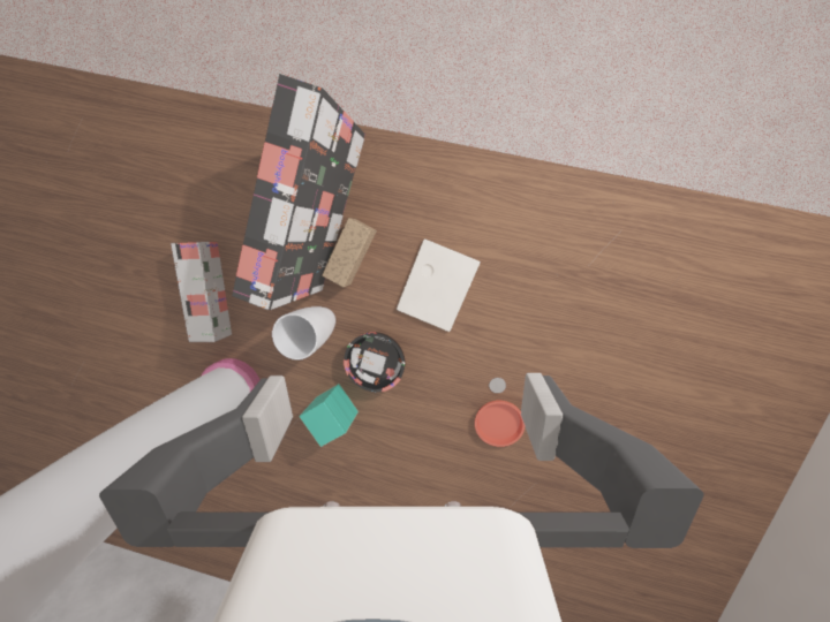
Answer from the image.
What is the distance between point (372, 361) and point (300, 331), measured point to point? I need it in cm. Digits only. 11
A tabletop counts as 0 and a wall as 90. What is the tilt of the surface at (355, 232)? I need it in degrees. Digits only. 1
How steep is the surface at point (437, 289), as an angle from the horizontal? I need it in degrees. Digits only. 0
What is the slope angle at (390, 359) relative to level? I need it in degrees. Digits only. 0
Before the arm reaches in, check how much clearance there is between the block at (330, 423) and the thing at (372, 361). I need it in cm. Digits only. 3
